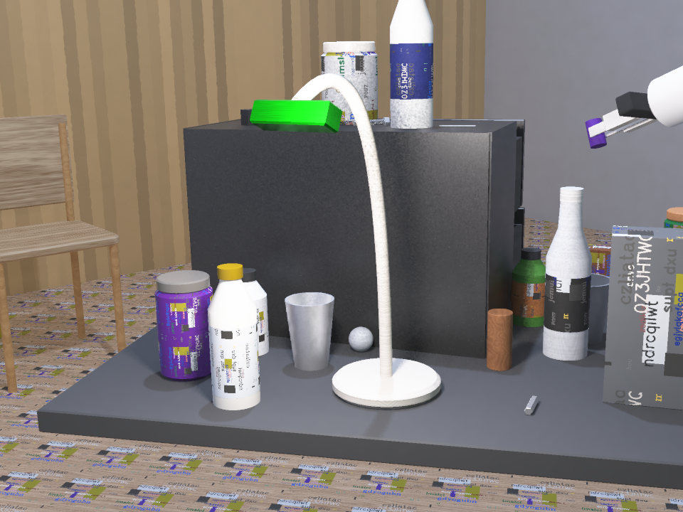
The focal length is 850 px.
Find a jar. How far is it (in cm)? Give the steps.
Pixel: (183, 324)
Edges: (183, 270), (183, 381)
Span in pixels = 381 − 270 = 111 px
Real span ≈ 14.4 cm
Depth = focal length × real span ÷ span in pixels = 850 × 14.4 ÷ 111 = 110.3 cm
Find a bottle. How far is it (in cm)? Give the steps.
Pixel: (233, 342)
Edges: (229, 263), (237, 409)
Span in pixels = √((237 − 229)² + (409 − 263)²) = 146 px
Real span ≈ 17.5 cm
Depth = focal length × real span ÷ span in pixels = 850 × 17.5 ÷ 146 = 101.9 cm
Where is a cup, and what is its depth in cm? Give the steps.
Pixel: (310, 328)
Edges: (309, 292), (309, 370)
Span in pixels = 370 − 292 = 78 px
Real span ≈ 10.7 cm
Depth = focal length × real span ÷ span in pixels = 850 × 10.7 ÷ 78 = 116.6 cm
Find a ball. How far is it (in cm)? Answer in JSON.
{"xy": [361, 338], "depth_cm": 118.3}
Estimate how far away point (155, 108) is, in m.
4.159
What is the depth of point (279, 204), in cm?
122.2
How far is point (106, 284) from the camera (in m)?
4.040
